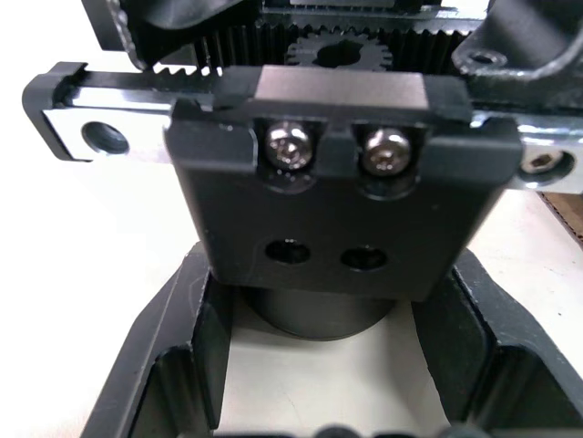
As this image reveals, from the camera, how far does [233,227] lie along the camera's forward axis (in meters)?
0.05

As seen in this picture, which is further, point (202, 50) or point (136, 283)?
point (136, 283)

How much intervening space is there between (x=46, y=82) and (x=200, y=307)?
4.6 cm

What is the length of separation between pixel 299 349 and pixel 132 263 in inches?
2.06

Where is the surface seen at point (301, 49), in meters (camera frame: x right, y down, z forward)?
(0.002, -0.028, 0.060)

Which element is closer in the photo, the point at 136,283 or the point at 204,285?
the point at 204,285

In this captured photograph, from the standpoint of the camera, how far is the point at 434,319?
0.07 meters

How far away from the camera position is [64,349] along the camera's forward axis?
86 mm

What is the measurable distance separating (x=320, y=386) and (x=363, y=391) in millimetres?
10

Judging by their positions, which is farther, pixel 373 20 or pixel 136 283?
pixel 136 283

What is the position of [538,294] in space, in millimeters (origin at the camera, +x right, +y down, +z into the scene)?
(68, 21, 97)

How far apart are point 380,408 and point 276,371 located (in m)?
0.03

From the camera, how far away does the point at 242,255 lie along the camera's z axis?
0.185ft

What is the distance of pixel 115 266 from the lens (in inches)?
3.94

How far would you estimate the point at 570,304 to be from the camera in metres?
0.09

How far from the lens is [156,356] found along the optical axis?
0.06 meters

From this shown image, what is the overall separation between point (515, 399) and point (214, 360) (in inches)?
2.08

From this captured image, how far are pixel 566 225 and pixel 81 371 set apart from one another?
14.2cm

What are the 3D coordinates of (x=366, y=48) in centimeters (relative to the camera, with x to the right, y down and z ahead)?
(1.3, -2.8, 6.0)

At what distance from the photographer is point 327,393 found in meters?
0.08

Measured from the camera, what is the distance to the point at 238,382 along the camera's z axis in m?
0.08
